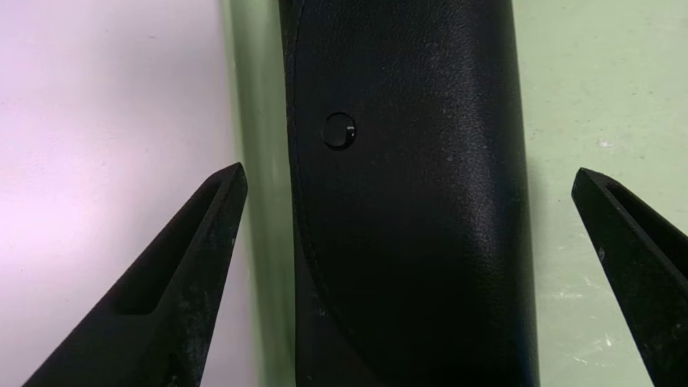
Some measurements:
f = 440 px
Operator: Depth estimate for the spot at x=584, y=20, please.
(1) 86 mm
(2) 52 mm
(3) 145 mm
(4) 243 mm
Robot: (3) 145 mm
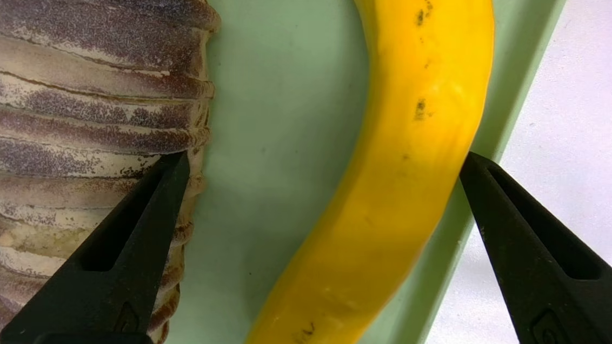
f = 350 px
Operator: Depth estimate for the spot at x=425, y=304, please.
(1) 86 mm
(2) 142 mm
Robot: (2) 142 mm
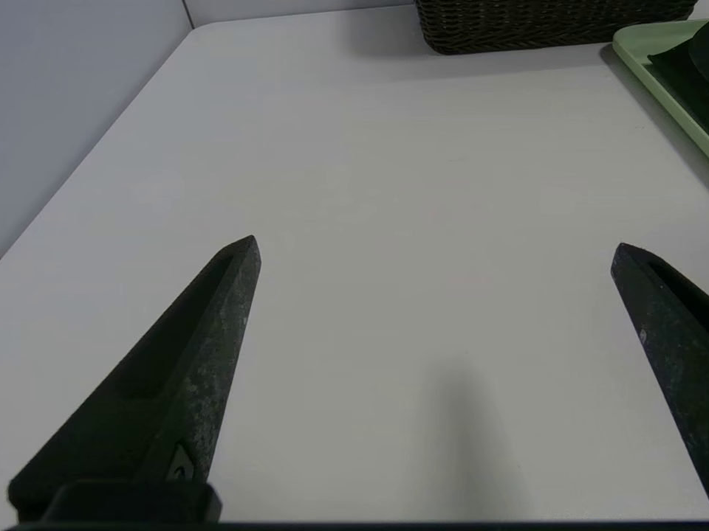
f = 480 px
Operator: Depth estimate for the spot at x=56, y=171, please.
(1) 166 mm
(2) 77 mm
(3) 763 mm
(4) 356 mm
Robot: (4) 356 mm
